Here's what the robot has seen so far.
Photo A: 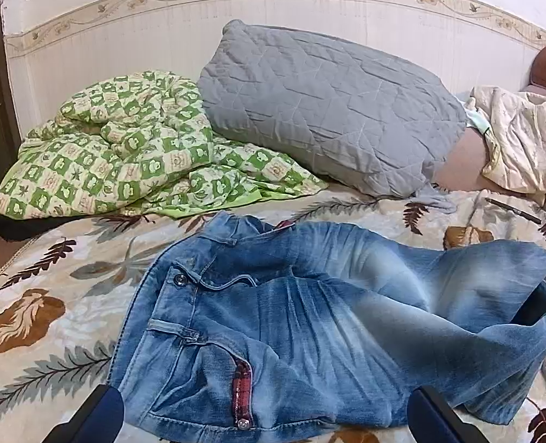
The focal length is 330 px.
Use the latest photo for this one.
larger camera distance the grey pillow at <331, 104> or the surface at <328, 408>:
The grey pillow at <331, 104>
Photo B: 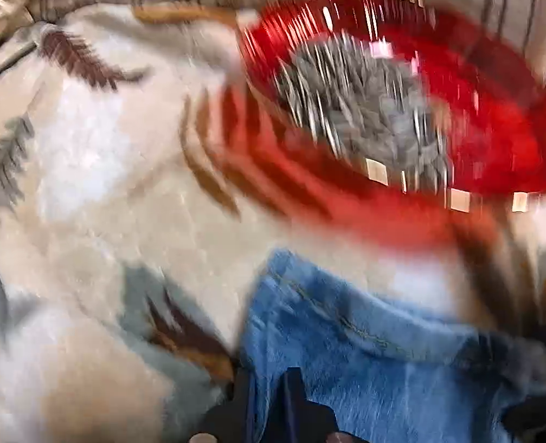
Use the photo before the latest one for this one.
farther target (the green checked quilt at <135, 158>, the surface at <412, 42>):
The surface at <412, 42>
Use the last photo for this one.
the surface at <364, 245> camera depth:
15 cm
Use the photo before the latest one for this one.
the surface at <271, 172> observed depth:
67 cm
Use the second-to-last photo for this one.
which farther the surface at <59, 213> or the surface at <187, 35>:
The surface at <187, 35>
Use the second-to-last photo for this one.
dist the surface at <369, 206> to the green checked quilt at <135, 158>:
45 cm
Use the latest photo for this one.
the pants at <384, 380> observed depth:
12 cm
